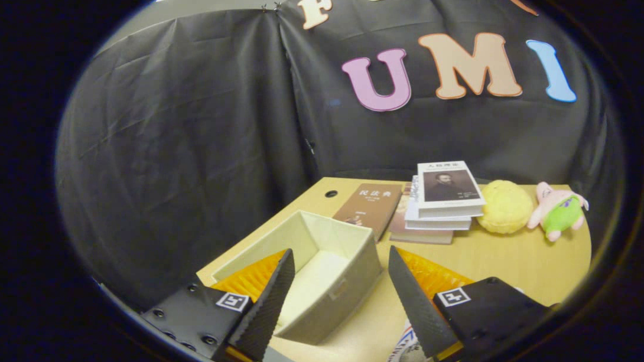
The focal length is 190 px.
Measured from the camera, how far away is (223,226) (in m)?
0.794

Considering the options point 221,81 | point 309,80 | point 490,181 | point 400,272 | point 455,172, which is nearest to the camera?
point 400,272

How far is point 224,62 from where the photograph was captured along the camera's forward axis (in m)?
0.697

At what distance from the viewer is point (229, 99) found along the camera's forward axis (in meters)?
0.770

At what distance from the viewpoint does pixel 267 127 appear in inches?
36.36

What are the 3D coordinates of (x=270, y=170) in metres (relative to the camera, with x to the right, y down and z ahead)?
(-0.262, -0.061, 0.966)

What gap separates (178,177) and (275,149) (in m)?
0.509

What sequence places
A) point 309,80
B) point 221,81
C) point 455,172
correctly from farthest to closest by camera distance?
point 309,80
point 221,81
point 455,172

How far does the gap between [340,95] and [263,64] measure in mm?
494

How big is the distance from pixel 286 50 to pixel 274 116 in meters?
0.472

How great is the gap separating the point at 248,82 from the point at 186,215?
76.6cm

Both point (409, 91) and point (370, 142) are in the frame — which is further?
point (370, 142)

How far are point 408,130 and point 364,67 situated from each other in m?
0.368

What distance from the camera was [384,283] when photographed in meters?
0.348

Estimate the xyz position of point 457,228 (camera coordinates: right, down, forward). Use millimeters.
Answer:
(312, 132, 359)

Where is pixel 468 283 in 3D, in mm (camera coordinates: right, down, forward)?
(78, 67, 69)

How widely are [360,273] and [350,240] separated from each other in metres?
0.092

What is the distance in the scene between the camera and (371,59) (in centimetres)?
64.1

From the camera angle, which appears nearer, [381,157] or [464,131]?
[464,131]

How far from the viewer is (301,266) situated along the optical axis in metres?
0.450

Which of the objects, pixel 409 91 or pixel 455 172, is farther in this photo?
pixel 409 91

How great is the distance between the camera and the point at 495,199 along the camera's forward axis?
1.065 feet

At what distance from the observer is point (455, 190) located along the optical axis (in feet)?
1.293
